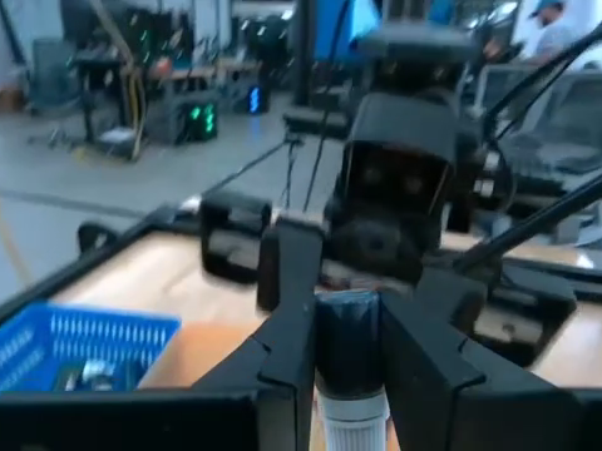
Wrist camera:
distance from point 375,377 to point 240,80? Measure in m.
5.45 m
Next, the distance between point 360,292 and point 77,19. Measure in m.
4.78 m
How far back from the lens is point 77,19? Measure in m.
3.88 m
How far from the camera would you say point 240,80 is? Measure in m.
5.15 m
Please report the distance between the lens and point 29,154. Measure in m.
4.09 m
